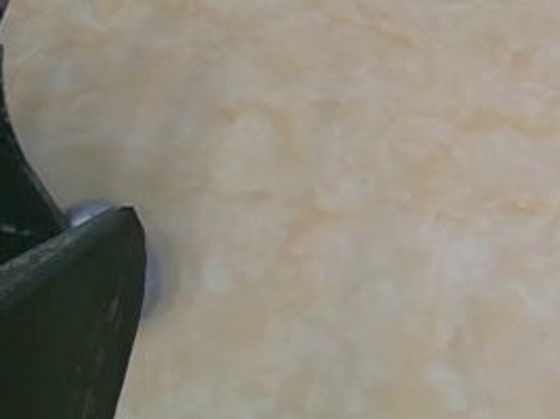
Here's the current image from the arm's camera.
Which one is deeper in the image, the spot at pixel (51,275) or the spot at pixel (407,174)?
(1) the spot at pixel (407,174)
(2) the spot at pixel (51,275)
1
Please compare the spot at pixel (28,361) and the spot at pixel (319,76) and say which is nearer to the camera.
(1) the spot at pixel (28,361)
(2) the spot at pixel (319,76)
1
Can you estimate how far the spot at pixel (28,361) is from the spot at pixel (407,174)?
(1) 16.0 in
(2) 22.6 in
1
